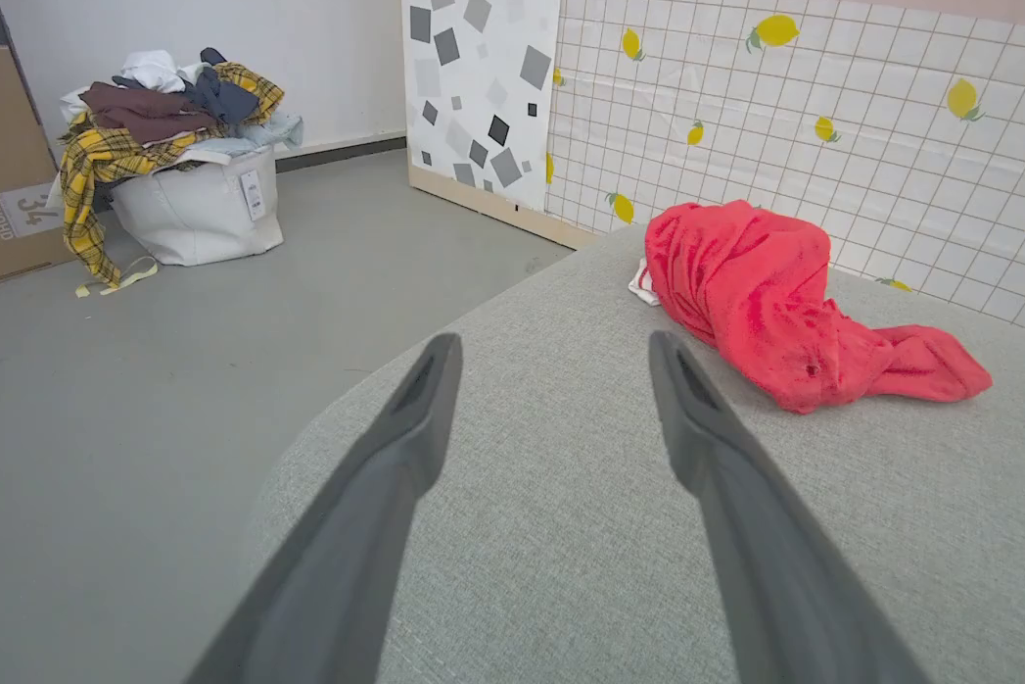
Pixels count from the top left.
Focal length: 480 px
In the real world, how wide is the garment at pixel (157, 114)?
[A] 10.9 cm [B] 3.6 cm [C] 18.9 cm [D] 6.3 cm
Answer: A
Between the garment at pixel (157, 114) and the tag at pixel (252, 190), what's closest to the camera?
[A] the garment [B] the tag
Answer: A
